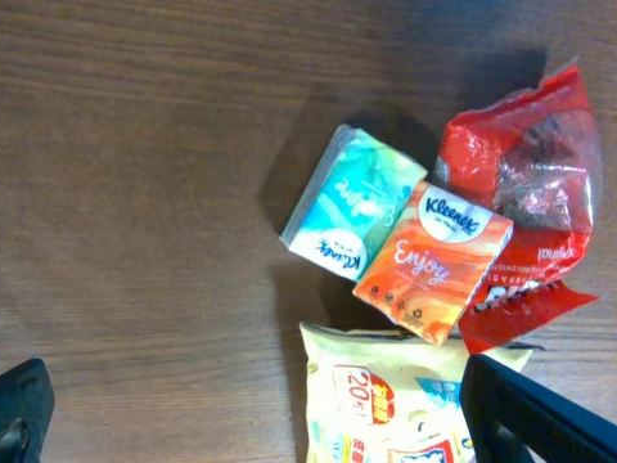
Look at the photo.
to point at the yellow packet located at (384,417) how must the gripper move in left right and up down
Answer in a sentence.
Slide 72 mm right and 126 mm down.
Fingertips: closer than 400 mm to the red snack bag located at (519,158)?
yes
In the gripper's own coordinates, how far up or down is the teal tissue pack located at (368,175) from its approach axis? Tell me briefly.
Looks like 1 mm up.
